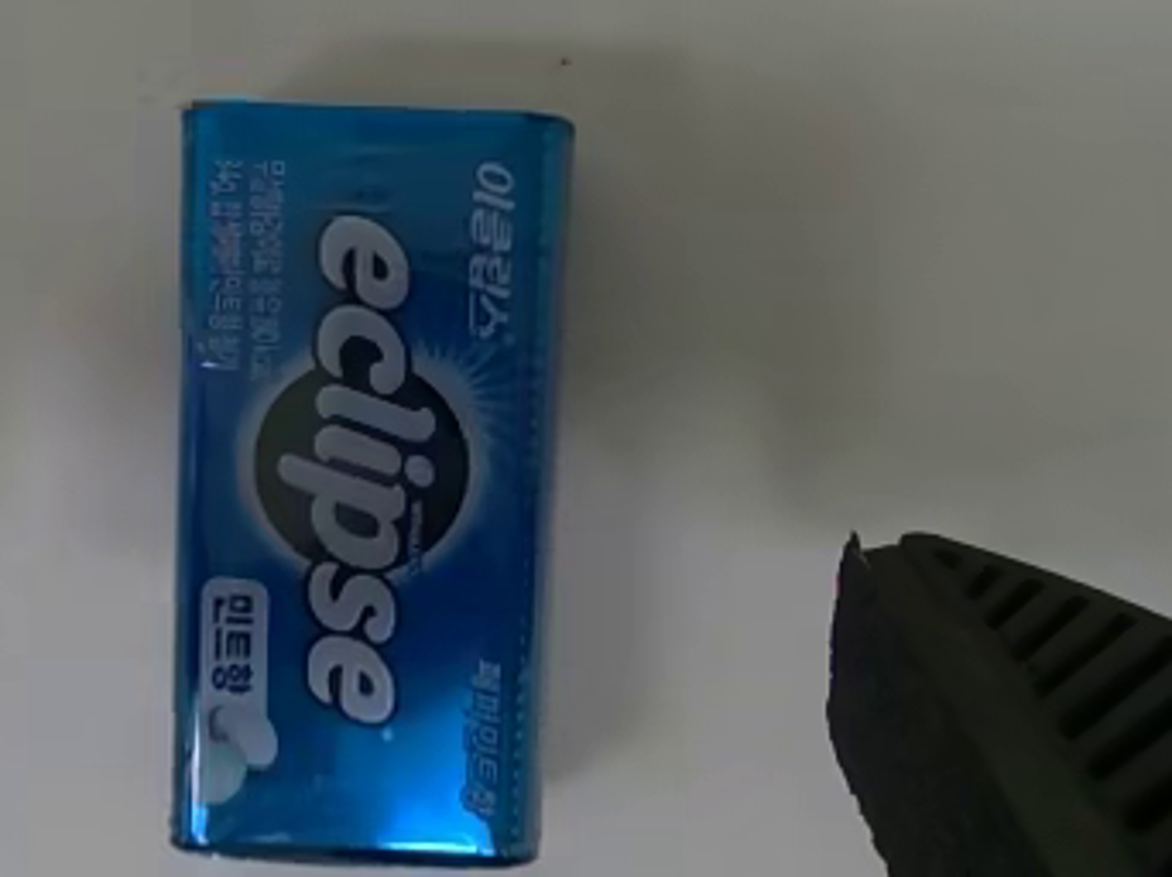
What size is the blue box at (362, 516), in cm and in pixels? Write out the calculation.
True size: about 7.4 cm
Opposite edges: (349, 861), (379, 112)
Apparent size = sqrt((379 - 349)^2 + (861 - 112)^2) = 750 px
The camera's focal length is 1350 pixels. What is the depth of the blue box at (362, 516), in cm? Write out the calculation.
Distance = focal length * true size / apparent size = 1350 * 7.4 / 750 = 13.3 cm
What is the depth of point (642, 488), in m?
0.16
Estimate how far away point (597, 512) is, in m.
0.16
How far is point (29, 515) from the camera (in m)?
0.16
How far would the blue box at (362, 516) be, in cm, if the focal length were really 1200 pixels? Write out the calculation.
Distance = focal length * true size / apparent size = 1200 * 7.4 / 750 = 11.8 cm
